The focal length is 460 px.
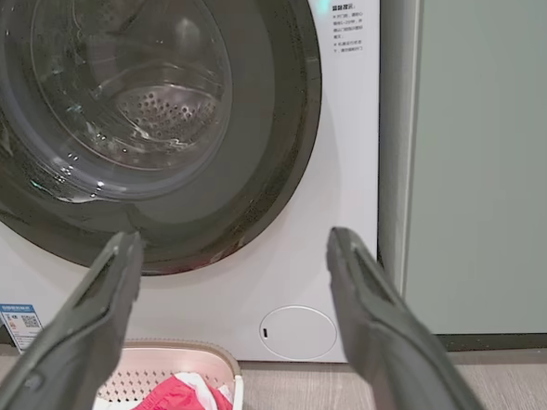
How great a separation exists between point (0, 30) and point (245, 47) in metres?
0.299

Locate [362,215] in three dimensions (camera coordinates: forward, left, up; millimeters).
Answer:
(570, -108, -13)

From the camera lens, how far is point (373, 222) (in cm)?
57.4

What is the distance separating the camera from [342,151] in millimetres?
524

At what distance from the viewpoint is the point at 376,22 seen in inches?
17.68

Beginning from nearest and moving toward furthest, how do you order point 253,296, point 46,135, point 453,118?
point 453,118 < point 46,135 < point 253,296

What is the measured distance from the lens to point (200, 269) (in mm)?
633

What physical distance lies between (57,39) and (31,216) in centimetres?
23.2

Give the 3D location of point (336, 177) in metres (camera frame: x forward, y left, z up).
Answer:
(0.543, -0.074, 0.032)

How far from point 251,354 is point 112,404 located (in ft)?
0.696

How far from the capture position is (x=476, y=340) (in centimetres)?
69.8

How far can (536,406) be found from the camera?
0.662 m

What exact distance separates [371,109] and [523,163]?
185 mm

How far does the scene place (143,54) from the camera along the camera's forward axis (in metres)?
0.507

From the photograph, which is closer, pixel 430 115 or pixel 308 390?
pixel 430 115

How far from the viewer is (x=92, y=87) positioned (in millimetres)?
537

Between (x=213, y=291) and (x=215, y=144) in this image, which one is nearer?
(x=215, y=144)

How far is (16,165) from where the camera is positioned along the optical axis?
554 mm

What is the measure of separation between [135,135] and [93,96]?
71mm

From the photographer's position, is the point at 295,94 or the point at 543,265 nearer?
the point at 295,94

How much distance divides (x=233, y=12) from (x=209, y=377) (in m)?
0.439

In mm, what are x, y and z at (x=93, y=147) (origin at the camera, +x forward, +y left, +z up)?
(581, 240, 75)

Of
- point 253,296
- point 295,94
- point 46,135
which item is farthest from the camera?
point 253,296
